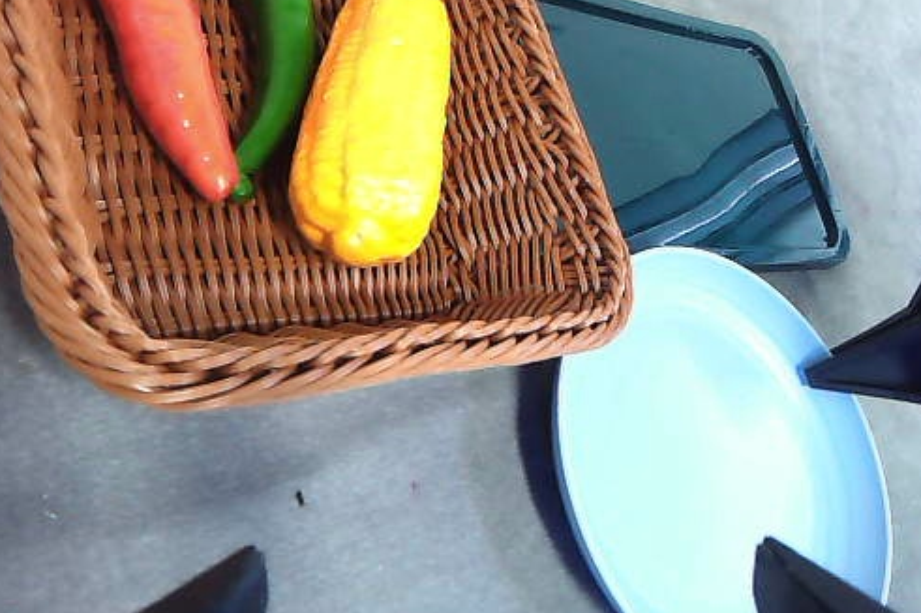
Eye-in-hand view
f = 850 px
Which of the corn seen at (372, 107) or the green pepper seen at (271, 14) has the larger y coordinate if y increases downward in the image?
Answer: the corn
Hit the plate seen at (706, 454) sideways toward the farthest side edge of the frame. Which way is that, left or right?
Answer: left
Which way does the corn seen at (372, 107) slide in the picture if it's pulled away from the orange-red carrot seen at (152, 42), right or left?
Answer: right
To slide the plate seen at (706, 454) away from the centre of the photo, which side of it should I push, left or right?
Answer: left
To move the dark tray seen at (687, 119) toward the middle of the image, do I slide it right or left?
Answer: left
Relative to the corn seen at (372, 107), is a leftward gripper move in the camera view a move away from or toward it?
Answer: toward
